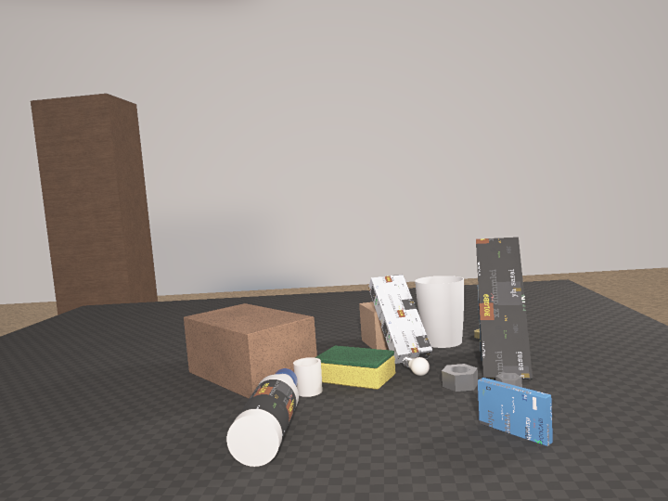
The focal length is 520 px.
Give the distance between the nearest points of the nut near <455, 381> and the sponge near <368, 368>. Approximately 7 centimeters.
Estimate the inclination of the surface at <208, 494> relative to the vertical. Approximately 90°.
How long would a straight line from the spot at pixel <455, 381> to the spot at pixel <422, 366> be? Approximately 6 centimeters.
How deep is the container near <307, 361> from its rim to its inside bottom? Approximately 3 centimeters.
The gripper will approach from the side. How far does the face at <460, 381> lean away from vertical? Approximately 0°.
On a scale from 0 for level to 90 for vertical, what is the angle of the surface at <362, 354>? Approximately 0°.
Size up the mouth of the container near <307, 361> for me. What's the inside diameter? Approximately 3 centimeters.
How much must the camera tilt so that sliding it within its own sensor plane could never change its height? Approximately 84°.
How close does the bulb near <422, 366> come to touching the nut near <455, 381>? Approximately 3 centimeters.
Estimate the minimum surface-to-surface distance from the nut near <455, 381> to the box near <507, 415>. Approximately 8 centimeters.
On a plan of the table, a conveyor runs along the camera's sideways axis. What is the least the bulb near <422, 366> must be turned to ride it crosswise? Approximately 29°.
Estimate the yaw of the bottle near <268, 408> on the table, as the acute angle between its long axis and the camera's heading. Approximately 6°.
